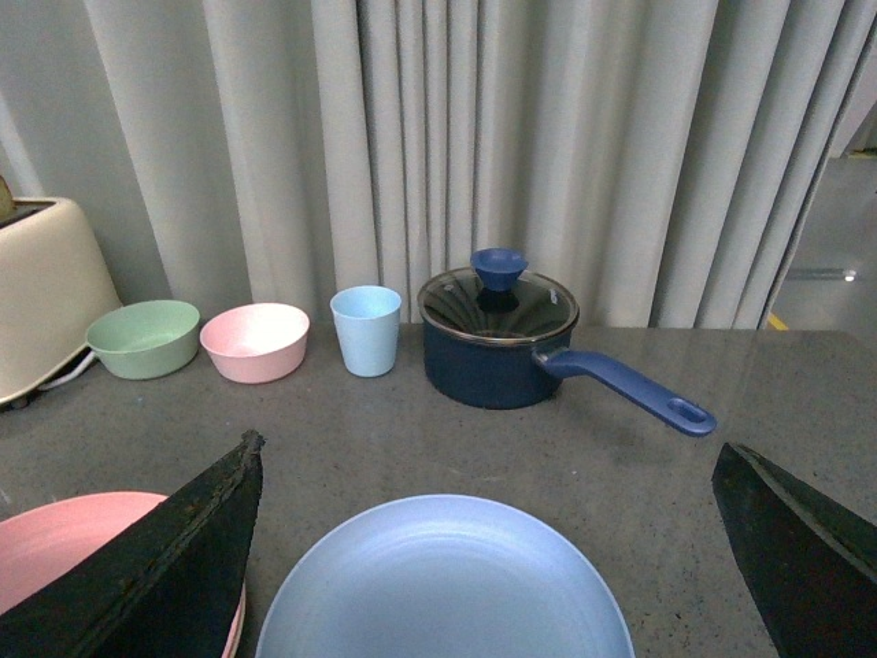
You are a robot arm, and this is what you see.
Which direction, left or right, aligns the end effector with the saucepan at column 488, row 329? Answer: Right
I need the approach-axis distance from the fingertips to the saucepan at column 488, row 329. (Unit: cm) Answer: 39.7 cm
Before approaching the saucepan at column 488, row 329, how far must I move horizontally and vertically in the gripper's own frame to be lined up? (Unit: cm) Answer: 4.0 cm to the right; 19.7 cm down
